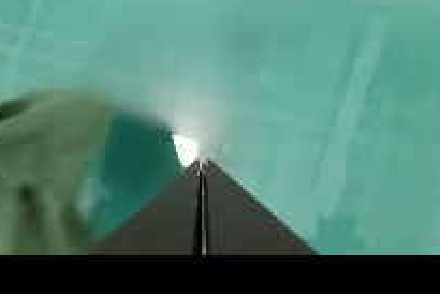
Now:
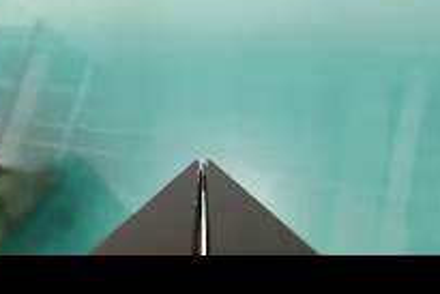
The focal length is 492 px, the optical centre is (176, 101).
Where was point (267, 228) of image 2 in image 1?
on the gripper
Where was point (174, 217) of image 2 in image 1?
on the gripper
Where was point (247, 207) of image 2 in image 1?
on the gripper
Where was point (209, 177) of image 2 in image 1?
on the gripper
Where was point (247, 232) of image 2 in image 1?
on the gripper
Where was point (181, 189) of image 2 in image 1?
on the gripper
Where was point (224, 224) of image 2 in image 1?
on the gripper
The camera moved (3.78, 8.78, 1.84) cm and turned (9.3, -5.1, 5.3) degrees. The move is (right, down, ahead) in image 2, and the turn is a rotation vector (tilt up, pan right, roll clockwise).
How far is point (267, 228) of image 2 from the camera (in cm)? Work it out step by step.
Match in image 1: it moves with the camera, so can't triangulate
Depth ≈ 11.7 cm
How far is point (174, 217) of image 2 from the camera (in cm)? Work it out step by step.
Match in image 1: it moves with the camera, so can't triangulate
Depth ≈ 12.2 cm
